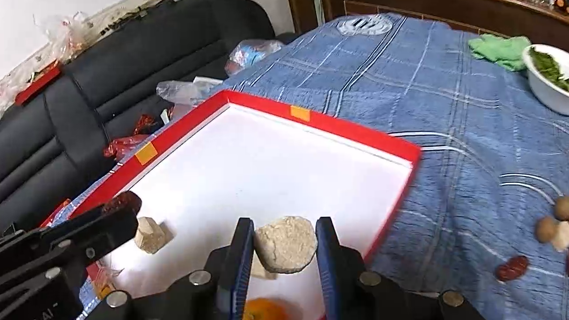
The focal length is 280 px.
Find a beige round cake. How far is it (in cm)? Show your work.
Location: (285, 243)
Edges: (280, 217), (292, 273)
Apparent size = sqrt((292 - 280)^2 + (273 - 217)^2) = 57 px
Physical size ≈ 2.3 cm
Depth = focal length * physical size / apparent size = 280 * 2.3 / 57 = 11.3 cm
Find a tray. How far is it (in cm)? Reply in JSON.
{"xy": [321, 121], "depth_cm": 26.6}
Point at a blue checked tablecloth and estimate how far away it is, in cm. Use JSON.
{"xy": [442, 112], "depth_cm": 27.4}
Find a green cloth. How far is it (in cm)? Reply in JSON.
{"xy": [497, 46], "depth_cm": 34.9}
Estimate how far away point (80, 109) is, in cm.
79.2
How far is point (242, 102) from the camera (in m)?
0.334
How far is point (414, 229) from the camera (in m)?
0.180
